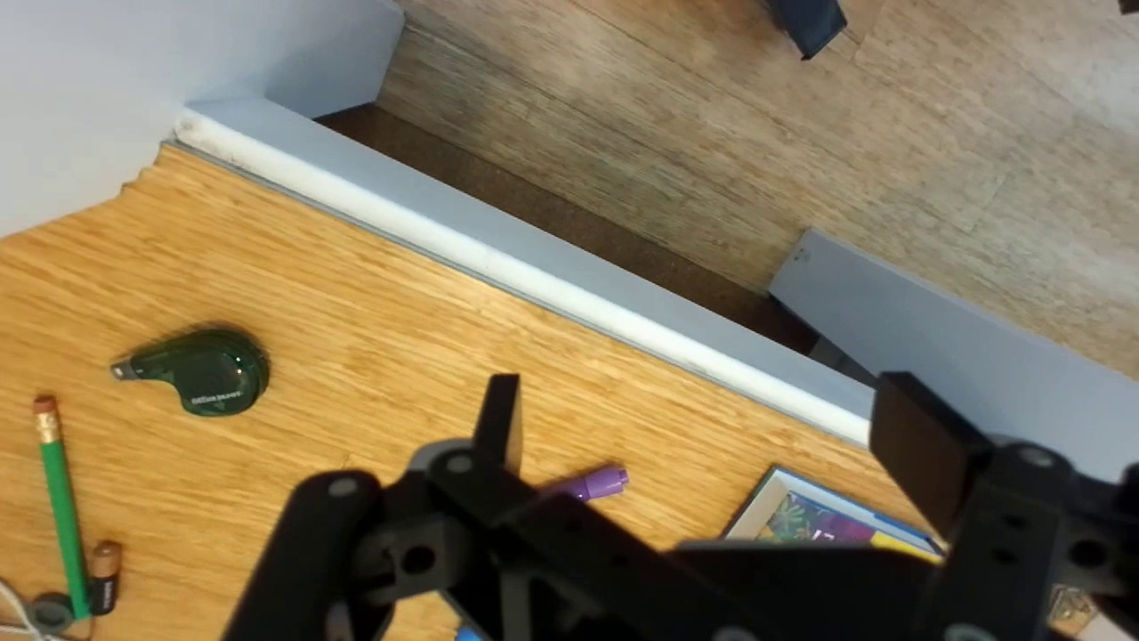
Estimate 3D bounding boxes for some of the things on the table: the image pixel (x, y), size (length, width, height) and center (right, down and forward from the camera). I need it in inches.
- dark green correction tape: [214, 372]; [3.1, 1.9, 0.9]; [-8.3, 1.2, 14.7] in

